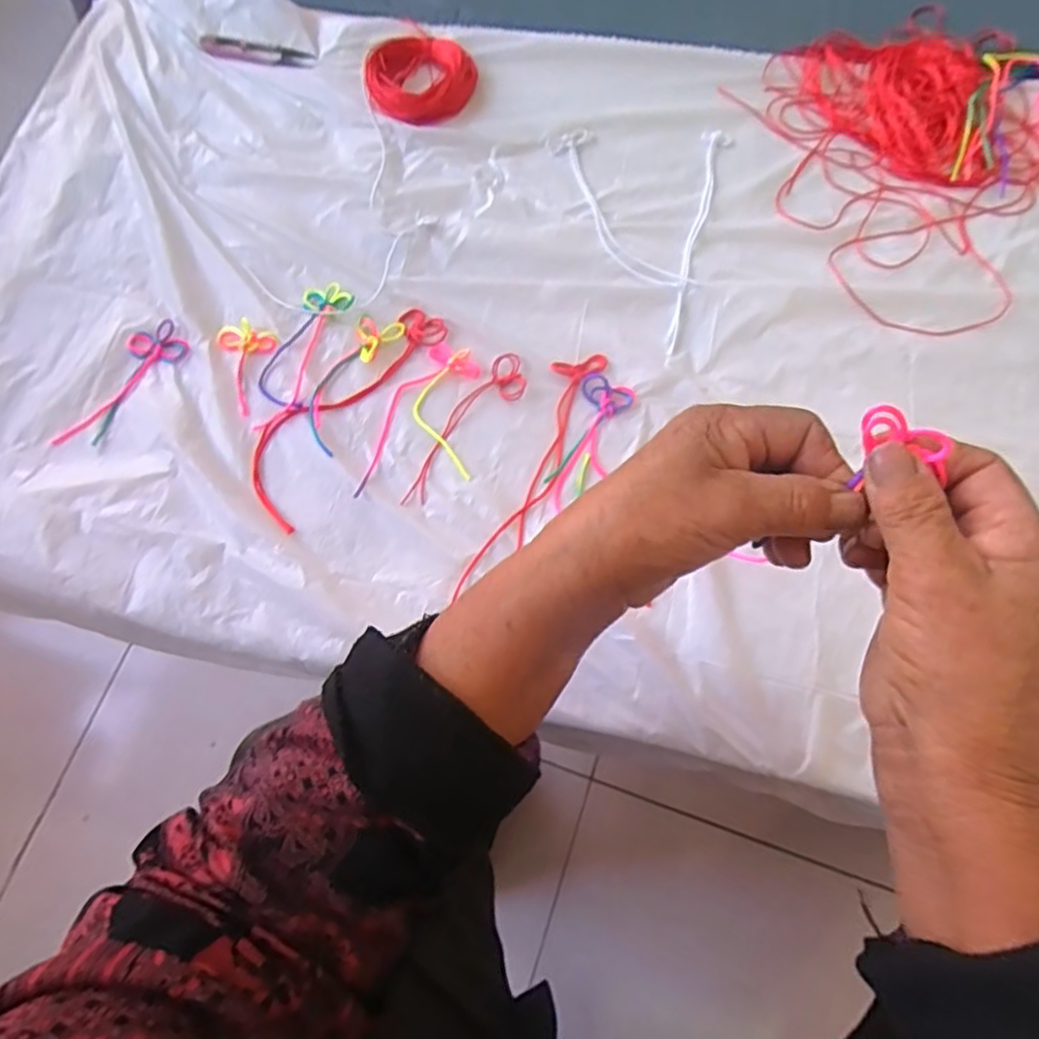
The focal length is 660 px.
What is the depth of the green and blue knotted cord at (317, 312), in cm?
48.0
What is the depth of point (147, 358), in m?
0.476
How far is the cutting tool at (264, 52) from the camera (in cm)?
58.0
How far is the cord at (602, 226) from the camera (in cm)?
50.1
